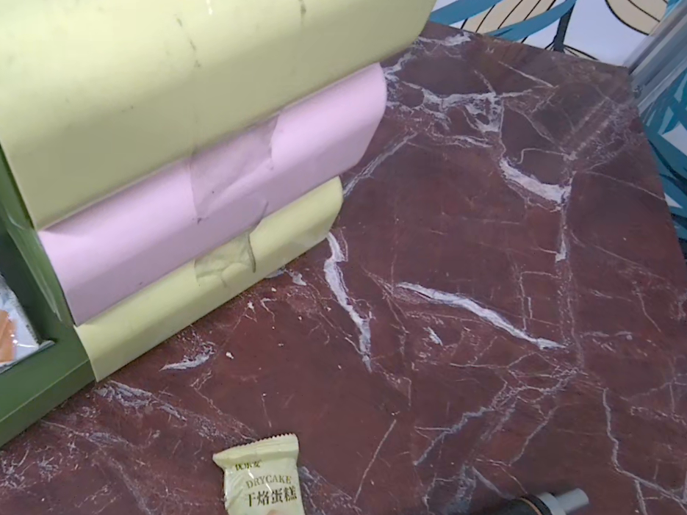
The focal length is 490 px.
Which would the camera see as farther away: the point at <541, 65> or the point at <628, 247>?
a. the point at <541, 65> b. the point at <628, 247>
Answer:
a. the point at <541, 65>
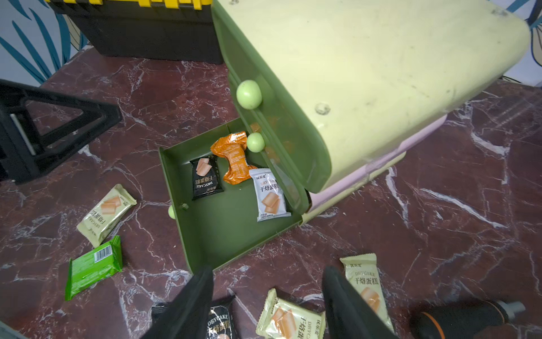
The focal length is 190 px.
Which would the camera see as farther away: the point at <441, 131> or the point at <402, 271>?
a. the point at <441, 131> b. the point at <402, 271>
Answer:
a. the point at <441, 131>
